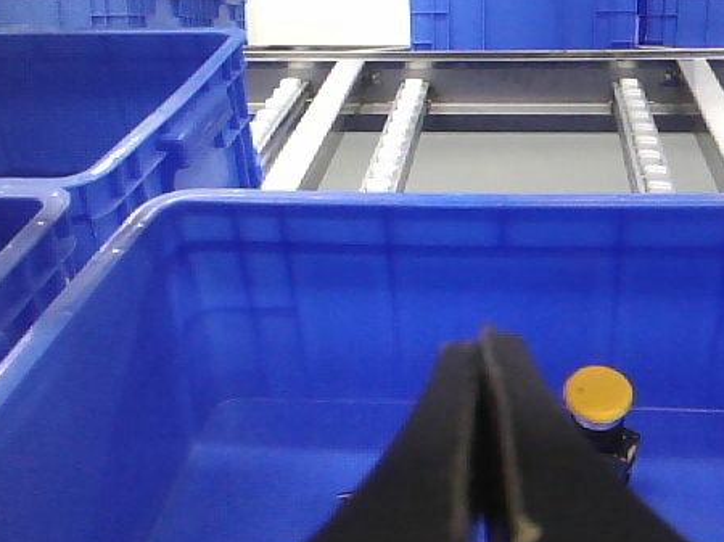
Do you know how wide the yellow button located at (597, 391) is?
1.5 in
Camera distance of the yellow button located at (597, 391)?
17.3 in
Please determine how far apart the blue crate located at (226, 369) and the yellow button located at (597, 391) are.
9.9 in
